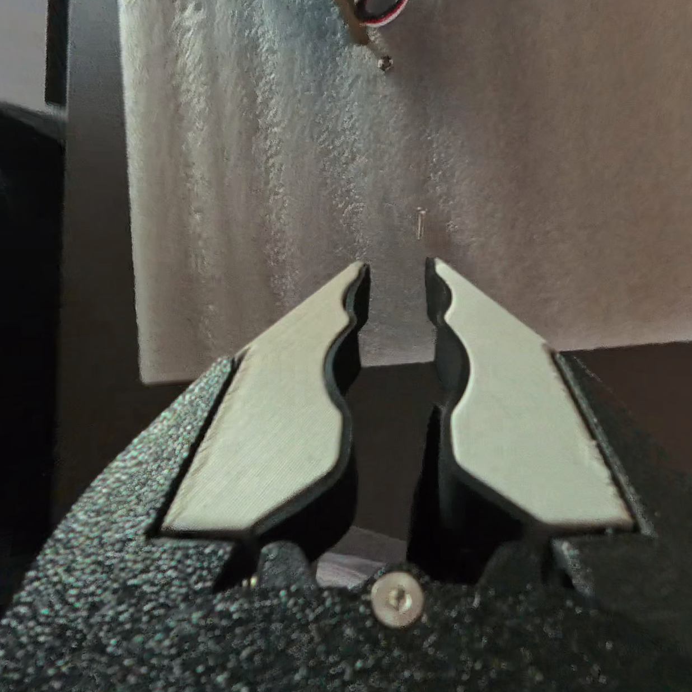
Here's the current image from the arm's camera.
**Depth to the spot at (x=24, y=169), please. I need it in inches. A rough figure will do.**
approximately 9 inches

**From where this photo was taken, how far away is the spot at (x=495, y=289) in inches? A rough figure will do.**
approximately 6 inches

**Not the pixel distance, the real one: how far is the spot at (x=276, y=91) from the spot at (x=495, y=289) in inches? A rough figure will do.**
approximately 5 inches

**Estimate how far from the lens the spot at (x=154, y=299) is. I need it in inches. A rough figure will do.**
approximately 8 inches

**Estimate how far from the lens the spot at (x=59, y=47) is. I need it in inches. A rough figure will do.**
approximately 62 inches

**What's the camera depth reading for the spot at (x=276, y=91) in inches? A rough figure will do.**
approximately 7 inches

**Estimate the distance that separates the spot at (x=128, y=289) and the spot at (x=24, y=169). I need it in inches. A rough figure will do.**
approximately 4 inches

